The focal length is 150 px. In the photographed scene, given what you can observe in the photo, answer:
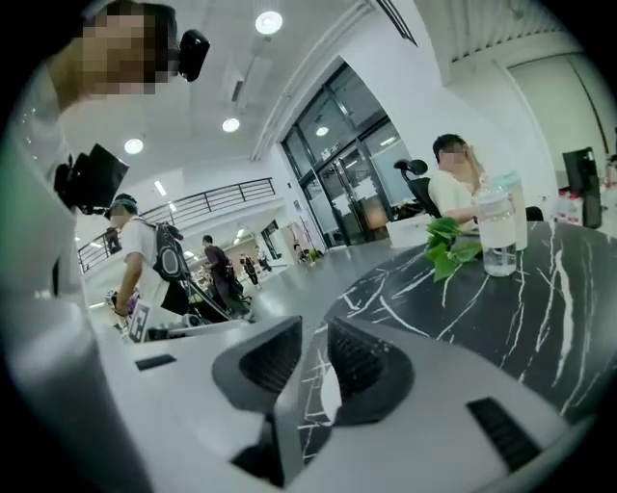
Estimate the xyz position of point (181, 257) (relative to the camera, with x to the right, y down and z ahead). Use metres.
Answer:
(-0.895, 0.089, 0.802)

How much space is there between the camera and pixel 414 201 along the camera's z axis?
94.86 inches

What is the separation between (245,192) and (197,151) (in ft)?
6.94

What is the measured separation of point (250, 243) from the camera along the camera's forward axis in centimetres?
534.1

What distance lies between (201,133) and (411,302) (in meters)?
5.51

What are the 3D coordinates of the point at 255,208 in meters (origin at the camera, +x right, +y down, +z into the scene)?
(-1.873, -1.216, 4.614)

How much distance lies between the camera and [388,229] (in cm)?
251.8

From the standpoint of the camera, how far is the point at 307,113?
343.5 cm

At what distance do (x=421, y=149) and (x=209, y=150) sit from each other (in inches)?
223.93

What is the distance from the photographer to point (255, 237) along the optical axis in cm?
537.7

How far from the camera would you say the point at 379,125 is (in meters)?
2.41

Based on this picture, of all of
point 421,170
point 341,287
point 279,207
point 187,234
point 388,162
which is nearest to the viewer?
point 421,170

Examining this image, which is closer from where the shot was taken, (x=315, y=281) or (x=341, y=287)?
(x=341, y=287)

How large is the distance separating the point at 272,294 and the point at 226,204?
3155mm

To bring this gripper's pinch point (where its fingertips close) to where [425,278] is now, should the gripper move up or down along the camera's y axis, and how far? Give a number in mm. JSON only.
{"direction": "down", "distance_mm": 37}

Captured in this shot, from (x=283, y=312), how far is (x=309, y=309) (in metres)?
0.49

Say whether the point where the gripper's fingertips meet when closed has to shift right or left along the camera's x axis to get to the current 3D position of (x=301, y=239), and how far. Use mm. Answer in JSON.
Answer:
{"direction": "left", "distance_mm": 352}

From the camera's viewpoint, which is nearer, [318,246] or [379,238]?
[379,238]

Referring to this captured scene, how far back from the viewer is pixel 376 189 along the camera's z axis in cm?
309.9

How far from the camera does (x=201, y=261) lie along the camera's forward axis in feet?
13.07

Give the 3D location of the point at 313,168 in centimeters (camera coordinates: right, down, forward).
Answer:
(5.4, -225.0, 396.7)

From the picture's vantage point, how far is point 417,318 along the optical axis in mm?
226

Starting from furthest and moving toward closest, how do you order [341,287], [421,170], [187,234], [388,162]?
[187,234] → [388,162] → [341,287] → [421,170]

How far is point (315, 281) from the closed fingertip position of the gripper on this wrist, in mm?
2819

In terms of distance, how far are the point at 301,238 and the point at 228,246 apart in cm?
270.5

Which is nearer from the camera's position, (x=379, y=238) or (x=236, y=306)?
(x=236, y=306)

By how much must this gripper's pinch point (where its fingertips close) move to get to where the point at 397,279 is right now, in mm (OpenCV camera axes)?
(261, 51, 283)
